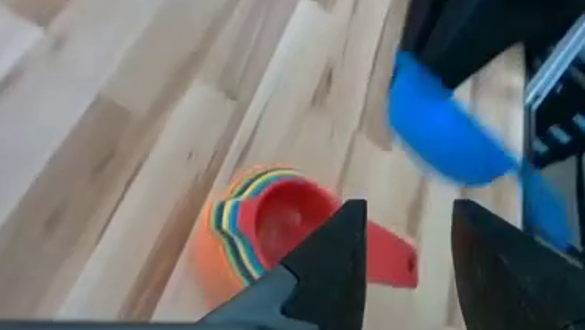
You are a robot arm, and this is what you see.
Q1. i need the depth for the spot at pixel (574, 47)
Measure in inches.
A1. 23.3 in

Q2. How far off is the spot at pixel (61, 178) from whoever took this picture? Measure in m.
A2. 0.301 m

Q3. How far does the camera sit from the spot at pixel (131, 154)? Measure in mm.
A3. 325 mm

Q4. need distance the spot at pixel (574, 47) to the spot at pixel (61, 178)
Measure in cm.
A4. 59.0 cm

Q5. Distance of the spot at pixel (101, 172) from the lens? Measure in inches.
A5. 12.3 in

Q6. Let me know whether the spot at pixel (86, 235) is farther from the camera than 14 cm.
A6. yes

